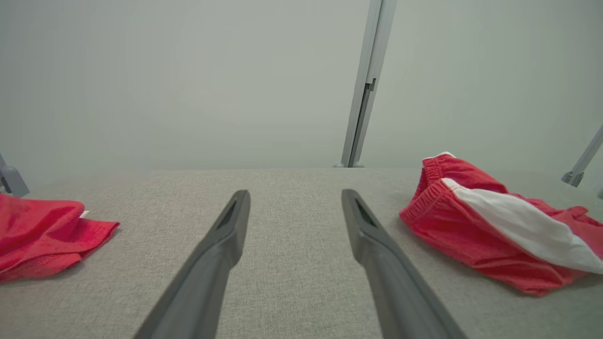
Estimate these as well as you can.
[request] Judge whether the point at (x=552, y=268) lies more than 10 centimeters away from the camera.
[reply] yes
[request] How far is the point at (x=419, y=141) from me, looking through this camera, in cm?
[reply] about 77.1 centimeters
[request] Camera-wise, the point at (x=91, y=270) or the point at (x=268, y=162), which is closer?
[reply] the point at (x=91, y=270)
[request] The point at (x=356, y=108) vs the point at (x=517, y=207): how much deeper into the scene is the first, in cm?
[reply] about 50.6 centimeters
[request] The point at (x=265, y=211) — depth, in cm?
[reply] about 29.2 centimeters
[request] Any idea how far the point at (x=268, y=162) is from the point at (x=91, y=270), in cm?
[reply] about 54.2 centimeters
